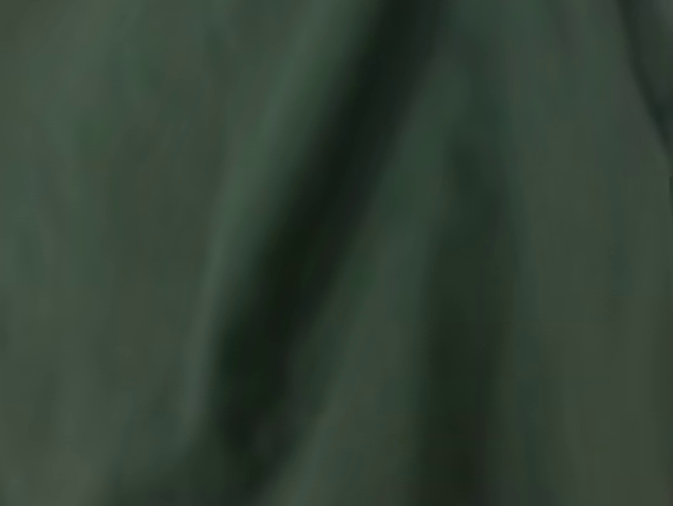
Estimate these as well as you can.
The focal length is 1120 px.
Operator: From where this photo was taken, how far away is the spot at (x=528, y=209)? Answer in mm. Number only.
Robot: 241
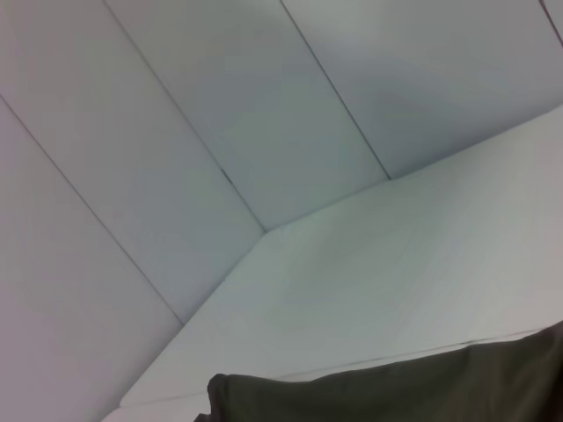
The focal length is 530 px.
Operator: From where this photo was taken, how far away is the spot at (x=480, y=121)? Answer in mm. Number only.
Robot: 1110
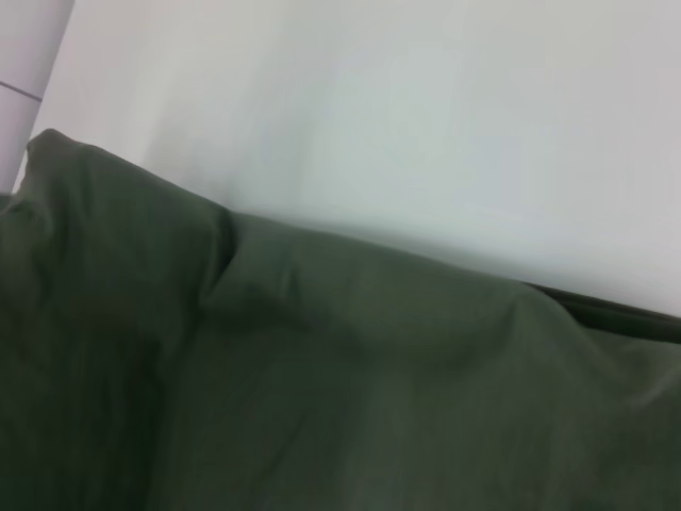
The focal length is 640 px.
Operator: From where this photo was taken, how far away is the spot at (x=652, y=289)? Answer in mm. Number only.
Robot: 229
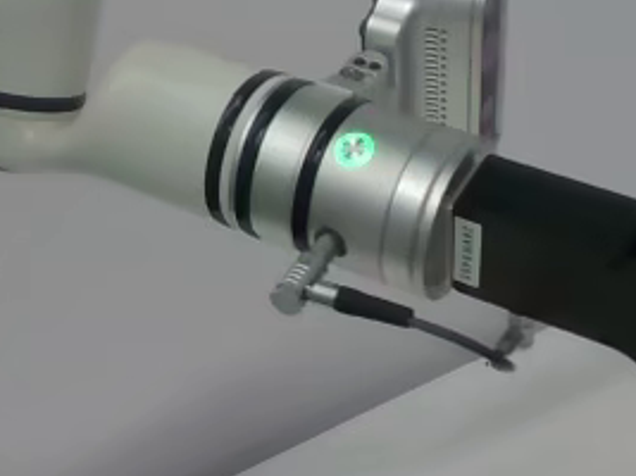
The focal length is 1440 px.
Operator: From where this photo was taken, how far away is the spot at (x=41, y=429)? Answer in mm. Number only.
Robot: 845
